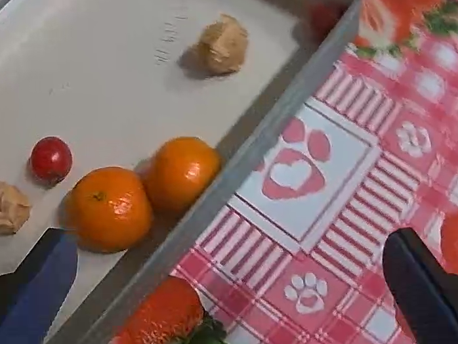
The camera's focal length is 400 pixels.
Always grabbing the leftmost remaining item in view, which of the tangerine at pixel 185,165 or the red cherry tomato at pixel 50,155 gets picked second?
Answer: the tangerine
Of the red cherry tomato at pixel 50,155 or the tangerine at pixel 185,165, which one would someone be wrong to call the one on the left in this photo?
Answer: the tangerine
